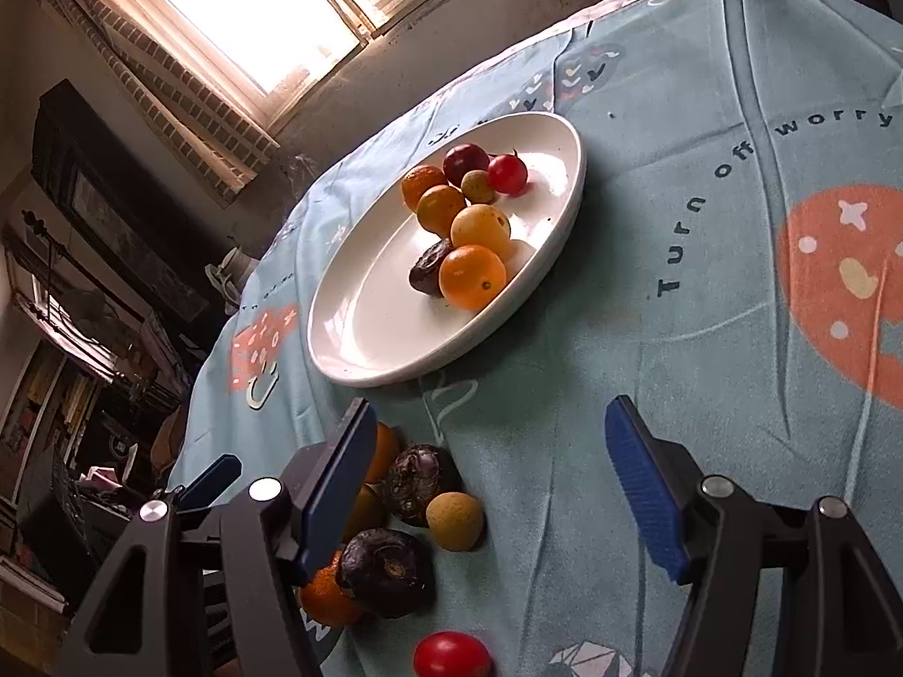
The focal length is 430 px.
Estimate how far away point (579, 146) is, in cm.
24.7
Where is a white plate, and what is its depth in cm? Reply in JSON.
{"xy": [375, 329], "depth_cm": 31.4}
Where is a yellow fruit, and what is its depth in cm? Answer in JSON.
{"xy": [456, 516], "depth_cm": 16.2}
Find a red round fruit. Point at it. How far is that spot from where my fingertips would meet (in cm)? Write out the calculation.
Where the fingertips would meet: at (498, 412), depth ≈ 12.9 cm
Red round fruit: at (467, 156), depth ≈ 33.6 cm
Ahead = object depth − fingertip depth = 33.6 − 12.9 = 20.7 cm
Right of the fingertips ≈ -2.4 cm
Down from the fingertips ≈ -15.1 cm
Straight-line distance = √(ahead² + right² + down²) = √(20.7² + (-2.4)² + (-15.1)²) = 25.7 cm
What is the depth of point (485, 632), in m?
0.134
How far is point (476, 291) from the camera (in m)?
0.231
